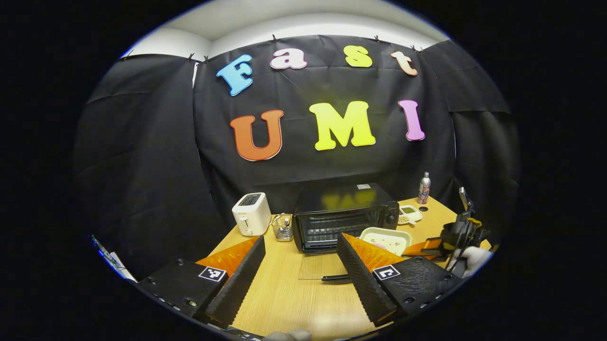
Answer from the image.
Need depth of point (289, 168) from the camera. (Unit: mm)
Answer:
approx. 780 millimetres
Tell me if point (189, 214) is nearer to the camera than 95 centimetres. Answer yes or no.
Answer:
yes
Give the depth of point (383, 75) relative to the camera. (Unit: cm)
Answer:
approx. 63.5 centimetres
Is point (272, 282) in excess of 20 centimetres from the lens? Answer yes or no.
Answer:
yes
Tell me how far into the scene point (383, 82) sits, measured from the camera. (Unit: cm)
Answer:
approx. 65.2 centimetres
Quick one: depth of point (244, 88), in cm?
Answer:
approx. 71.0 centimetres
